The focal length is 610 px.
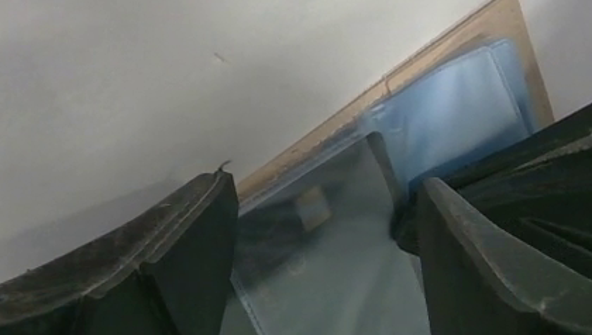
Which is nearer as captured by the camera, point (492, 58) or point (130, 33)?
point (130, 33)

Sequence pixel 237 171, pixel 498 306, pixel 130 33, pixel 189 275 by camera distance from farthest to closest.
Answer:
1. pixel 237 171
2. pixel 130 33
3. pixel 189 275
4. pixel 498 306

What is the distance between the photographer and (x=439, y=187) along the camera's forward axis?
0.13 m

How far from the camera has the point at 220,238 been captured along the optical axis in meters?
0.13

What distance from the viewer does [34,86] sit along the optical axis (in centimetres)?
13.2

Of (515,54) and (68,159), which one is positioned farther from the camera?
(515,54)

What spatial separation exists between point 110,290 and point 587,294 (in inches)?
2.36

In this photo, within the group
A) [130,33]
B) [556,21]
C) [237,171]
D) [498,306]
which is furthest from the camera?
[556,21]

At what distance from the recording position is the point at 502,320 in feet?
0.23

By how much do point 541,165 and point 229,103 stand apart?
0.09 metres

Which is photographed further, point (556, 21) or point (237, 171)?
point (556, 21)

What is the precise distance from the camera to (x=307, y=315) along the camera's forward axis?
0.18 meters

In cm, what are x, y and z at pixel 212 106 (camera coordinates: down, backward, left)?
(-1.5, -15.4, 2.1)

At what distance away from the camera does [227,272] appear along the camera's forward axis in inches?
5.49

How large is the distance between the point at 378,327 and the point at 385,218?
0.122 ft

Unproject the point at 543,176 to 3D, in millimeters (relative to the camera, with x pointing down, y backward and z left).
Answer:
(2, -159, -66)

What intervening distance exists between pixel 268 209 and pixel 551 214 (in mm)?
76

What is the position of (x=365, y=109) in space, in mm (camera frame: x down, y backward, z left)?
(-17, -178, -21)

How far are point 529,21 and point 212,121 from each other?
119mm

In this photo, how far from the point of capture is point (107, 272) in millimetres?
88

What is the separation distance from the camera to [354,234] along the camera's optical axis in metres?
0.18

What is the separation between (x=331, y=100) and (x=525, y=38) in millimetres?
81

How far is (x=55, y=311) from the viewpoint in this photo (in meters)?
0.07
